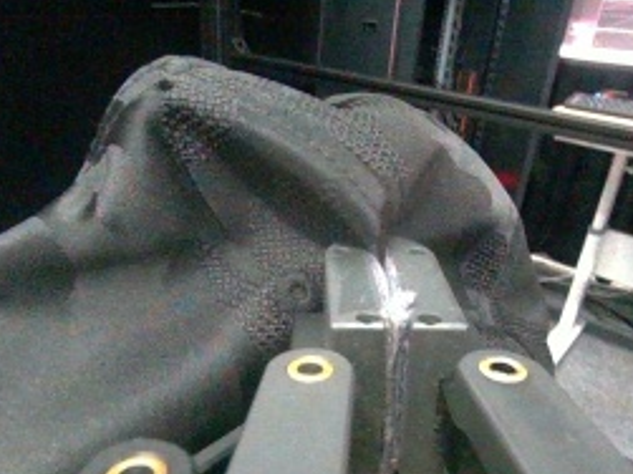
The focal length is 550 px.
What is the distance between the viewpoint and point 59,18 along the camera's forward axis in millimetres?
1189

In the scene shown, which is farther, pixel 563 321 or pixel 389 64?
pixel 563 321

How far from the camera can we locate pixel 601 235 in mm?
1559

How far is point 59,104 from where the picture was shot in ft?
4.102

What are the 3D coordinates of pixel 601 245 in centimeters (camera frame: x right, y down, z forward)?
(83.4, 2.6, 159.4)

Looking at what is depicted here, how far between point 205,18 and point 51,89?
1.509 ft

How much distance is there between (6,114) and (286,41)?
709 mm

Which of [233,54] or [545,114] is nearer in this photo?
[545,114]

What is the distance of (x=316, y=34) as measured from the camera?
1431mm

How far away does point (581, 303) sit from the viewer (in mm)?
1665

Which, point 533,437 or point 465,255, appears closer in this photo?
point 533,437

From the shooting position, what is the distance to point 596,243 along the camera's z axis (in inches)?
61.72

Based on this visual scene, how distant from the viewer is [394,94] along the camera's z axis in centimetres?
120.2

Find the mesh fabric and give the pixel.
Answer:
[203,298]

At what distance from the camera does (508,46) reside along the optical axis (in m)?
1.940

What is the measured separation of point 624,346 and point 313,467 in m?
1.971

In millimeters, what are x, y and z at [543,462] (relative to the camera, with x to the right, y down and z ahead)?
(23, 23, 55)

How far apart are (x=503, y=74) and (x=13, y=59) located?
1.551 meters
